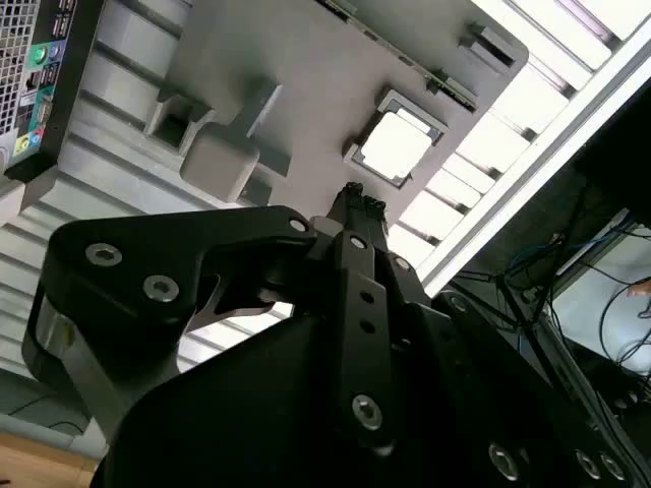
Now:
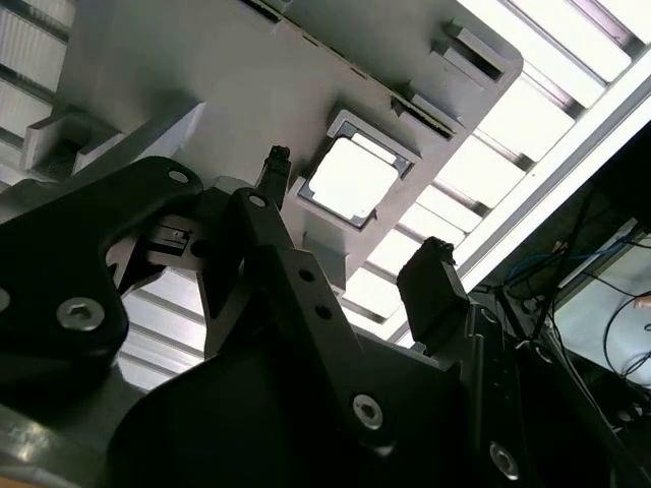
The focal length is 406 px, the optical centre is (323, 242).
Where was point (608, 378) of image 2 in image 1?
[605, 366]
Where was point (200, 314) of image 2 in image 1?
hidden
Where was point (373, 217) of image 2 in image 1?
[410, 177]
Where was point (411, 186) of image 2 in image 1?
[440, 153]
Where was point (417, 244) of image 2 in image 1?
[442, 204]
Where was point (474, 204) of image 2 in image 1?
[489, 170]
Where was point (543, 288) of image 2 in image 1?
[542, 278]
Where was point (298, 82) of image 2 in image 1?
[356, 69]
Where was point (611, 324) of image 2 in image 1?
[606, 312]
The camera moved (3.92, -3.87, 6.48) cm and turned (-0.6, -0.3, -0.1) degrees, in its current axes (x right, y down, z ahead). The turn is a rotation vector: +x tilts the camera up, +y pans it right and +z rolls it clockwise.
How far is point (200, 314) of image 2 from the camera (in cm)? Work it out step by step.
In image 1: hidden, so can't triangulate
Estimated depth: about 33.3 cm
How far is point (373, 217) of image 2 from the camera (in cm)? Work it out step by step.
In image 1: (410, 177)
Lens distortion: small
Corrected for the turn = (410, 177) rotated by (0.6, 0.3, 0.1) degrees = (412, 173)
Shift in y = 173 - 217 = -44 px
Pixels from centre = 173 - 242 = -69 px
Depth = (focal length * move down - pixels from centre * move ahead) / shift = (406 * (-3.87) - (-69) * 6.48) / (-44) = (-1571.22 - (-447.12)) / (-44) = -1124.1 / (-44) = 25.5 cm
